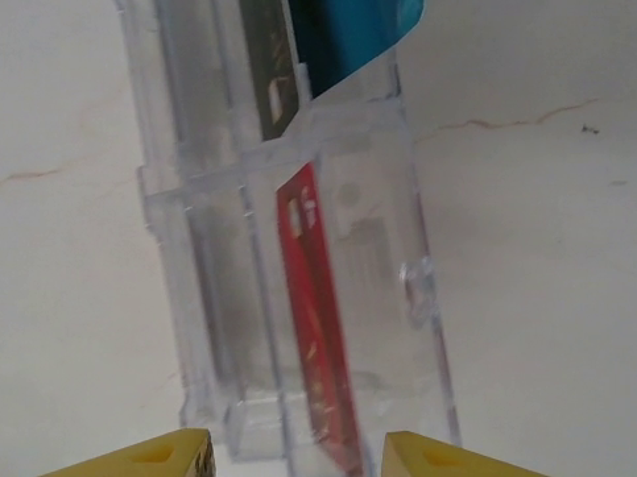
In this gripper-camera shot, is the dark card at (x=263, y=45) positioned more than 18 centimeters from the fingertips, measured point to point? Yes or no?
No
Would a rightward motion of the gripper carry it away from the blue card at (x=352, y=5)? Yes or no?
No
